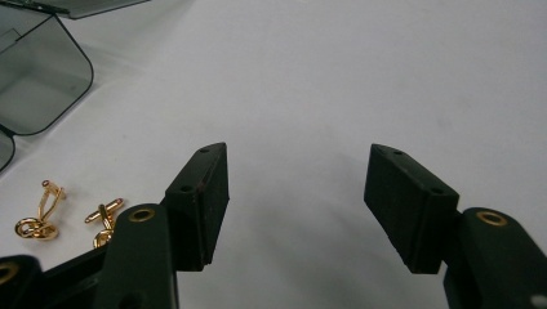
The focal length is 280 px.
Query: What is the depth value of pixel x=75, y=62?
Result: Estimated at 19.7 cm.
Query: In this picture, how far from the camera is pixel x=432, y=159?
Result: It's roughly 13.1 cm from the lens.
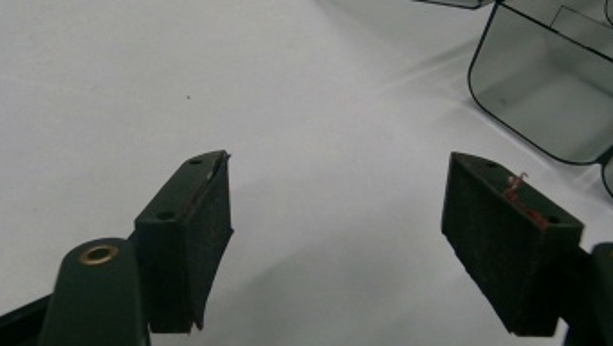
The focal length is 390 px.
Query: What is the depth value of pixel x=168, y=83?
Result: Estimated at 17.0 cm.
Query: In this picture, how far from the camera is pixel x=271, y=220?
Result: It's roughly 13.1 cm from the lens.
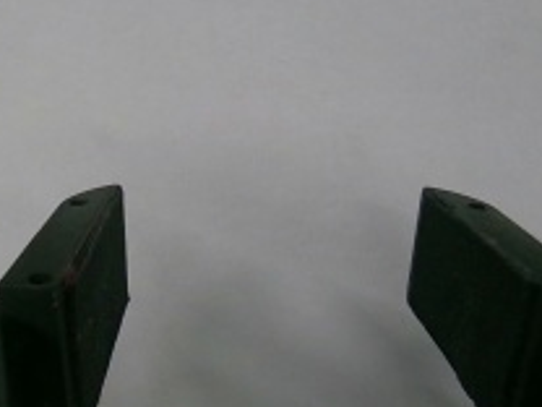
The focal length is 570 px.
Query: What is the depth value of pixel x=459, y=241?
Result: Estimated at 8.7 cm.
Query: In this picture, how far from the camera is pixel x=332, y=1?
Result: It's roughly 17.3 cm from the lens.
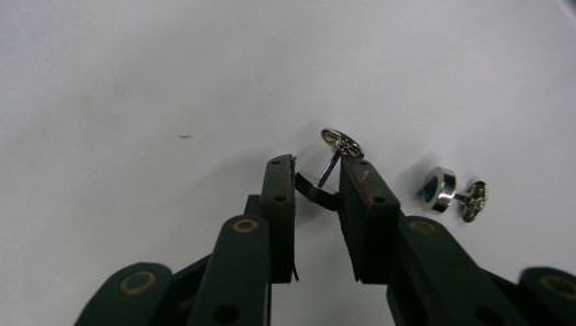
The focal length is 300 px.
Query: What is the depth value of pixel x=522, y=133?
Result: Estimated at 11.8 cm.
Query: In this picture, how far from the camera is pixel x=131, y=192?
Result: It's roughly 12.1 cm from the lens.
